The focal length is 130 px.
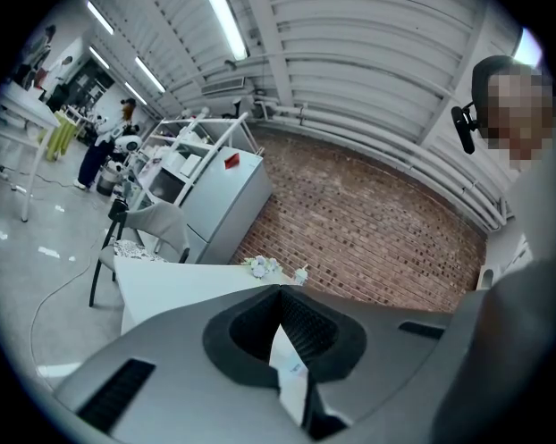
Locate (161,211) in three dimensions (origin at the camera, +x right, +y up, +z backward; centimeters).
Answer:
(-87.9, 7.6, -82.9)

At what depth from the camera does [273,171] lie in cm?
177.8

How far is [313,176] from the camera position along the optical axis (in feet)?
5.34

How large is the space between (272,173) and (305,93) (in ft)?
4.37

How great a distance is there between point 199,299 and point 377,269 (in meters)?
1.57

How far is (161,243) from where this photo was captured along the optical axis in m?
1.12

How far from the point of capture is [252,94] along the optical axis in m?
1.64

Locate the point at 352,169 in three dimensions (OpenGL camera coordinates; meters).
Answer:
(0.963, 0.676, -1.541)

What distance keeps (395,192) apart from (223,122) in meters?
2.28

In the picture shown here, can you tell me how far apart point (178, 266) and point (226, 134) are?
4.562 ft

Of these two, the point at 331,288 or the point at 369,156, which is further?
the point at 369,156

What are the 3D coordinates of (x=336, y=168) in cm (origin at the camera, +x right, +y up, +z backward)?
(75.7, 69.0, -159.0)

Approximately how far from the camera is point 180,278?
0.34 meters

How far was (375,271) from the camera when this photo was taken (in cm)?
120.0

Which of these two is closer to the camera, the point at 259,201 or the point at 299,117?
the point at 259,201

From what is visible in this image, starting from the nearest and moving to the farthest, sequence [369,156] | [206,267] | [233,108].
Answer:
[206,267]
[369,156]
[233,108]

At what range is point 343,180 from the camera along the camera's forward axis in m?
1.53

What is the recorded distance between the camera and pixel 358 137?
133.4cm

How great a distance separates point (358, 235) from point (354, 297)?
2.167 ft

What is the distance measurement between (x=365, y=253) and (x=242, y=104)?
2.77 m

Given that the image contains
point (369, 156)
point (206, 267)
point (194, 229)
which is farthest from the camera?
point (369, 156)

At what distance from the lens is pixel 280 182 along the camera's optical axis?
170.4cm

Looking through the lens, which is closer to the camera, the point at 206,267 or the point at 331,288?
the point at 206,267
